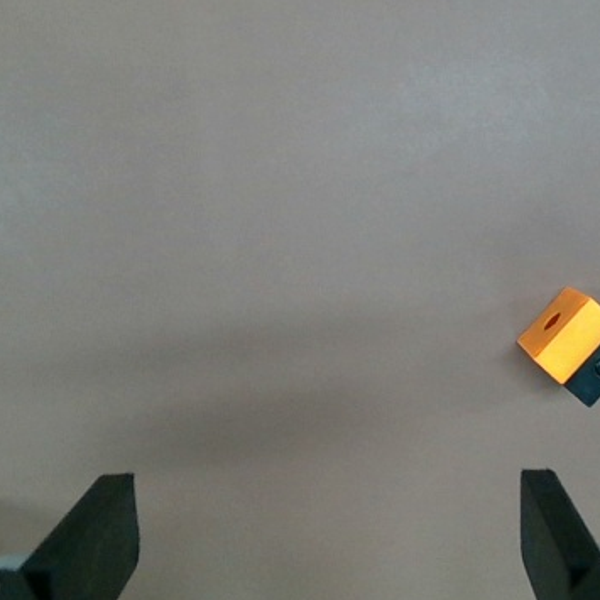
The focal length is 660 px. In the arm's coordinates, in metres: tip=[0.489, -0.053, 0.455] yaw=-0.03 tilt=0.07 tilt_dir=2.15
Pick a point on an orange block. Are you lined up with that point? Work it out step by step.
Orange block: at (582, 342)
Where the gripper would land: (375, 277)
Error right in the image ≈ 0.176 m
Error up in the image ≈ -0.048 m
Image right, in the arm's axes = (cos(yaw), sin(yaw)) = (cos(-0.03), sin(-0.03)) = (1.000, -0.030)
Image up, in the arm's axes = (-sin(yaw), cos(yaw)) = (0.030, 1.000)
Move = error right × image right + error up × image up = 0.176 × (1.000, -0.030) + (-0.048) × (0.030, 1.000) = (0.175, -0.053) m
New position = tip + move = (0.489, -0.053) + (0.175, -0.053) = (0.664, -0.106) m
Distance to move = √(0.175² + (-0.053)²) = 0.183 m
Lined up (within 0.02 m)? 0.183 ≥ 0.02, so no
